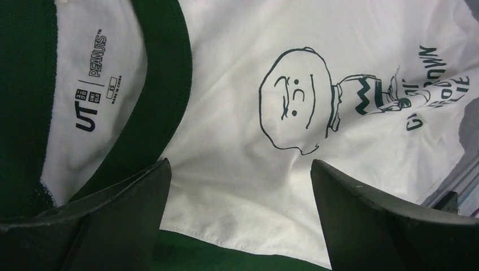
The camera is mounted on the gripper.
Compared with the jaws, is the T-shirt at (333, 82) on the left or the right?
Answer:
Right.
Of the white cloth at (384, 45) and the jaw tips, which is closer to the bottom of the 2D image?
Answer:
The jaw tips.
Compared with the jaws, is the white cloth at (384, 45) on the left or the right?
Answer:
Right.
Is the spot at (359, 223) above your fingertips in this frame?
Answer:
No.
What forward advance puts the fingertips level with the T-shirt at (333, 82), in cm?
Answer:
11.5 cm.
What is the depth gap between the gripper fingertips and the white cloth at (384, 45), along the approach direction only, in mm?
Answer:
194 mm.
